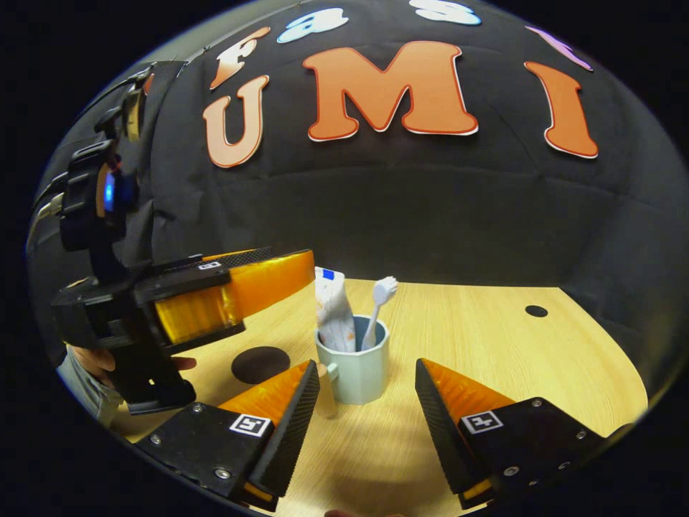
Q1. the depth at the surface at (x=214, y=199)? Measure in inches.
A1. roughly 27.2 in

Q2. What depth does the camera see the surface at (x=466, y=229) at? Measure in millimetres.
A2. roughly 471 mm

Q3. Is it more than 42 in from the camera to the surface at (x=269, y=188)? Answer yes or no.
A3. no

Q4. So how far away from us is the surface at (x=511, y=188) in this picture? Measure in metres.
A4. roughly 0.381 m

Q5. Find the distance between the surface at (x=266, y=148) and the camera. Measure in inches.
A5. roughly 21.1 in

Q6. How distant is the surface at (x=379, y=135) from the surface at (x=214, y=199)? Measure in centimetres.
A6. roughly 59.4 cm

